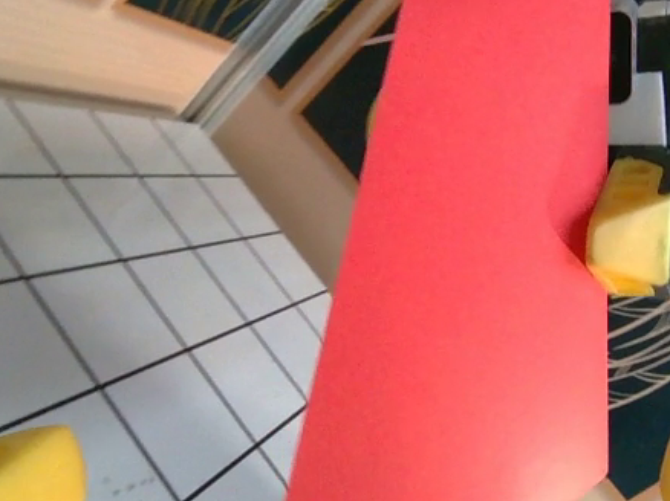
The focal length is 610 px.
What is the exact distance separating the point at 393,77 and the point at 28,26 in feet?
1.78

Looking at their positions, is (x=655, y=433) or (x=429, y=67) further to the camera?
(x=655, y=433)

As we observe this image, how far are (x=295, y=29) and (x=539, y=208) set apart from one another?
27.82 inches

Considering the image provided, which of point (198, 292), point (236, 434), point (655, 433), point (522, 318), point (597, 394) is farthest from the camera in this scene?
point (655, 433)

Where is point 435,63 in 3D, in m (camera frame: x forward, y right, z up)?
(0.167, 0.028, 0.052)

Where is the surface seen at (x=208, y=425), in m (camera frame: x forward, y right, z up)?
(0.485, -0.099, -0.138)

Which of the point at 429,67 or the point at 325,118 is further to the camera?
the point at 325,118

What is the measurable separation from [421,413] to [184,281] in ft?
1.47

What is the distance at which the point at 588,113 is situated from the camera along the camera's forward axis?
0.667 ft

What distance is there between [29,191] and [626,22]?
468mm

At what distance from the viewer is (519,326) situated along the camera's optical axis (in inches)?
7.48

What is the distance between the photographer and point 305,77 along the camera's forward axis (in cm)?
83.9

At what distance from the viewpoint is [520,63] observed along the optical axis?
0.593 ft

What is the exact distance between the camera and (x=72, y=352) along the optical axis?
43.9 centimetres

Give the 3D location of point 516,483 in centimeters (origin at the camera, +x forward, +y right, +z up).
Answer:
(19.7, 6.0, -7.7)

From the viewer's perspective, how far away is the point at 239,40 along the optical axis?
2.716ft

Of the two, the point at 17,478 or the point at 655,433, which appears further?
the point at 655,433

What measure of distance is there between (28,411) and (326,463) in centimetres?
29.3

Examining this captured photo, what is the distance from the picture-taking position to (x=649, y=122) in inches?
10.29

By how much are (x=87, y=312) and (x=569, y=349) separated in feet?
1.25

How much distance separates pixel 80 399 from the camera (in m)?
0.42

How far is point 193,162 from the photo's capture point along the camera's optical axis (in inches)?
30.01

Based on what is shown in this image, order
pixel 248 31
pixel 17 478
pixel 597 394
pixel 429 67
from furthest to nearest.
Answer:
pixel 248 31, pixel 597 394, pixel 429 67, pixel 17 478
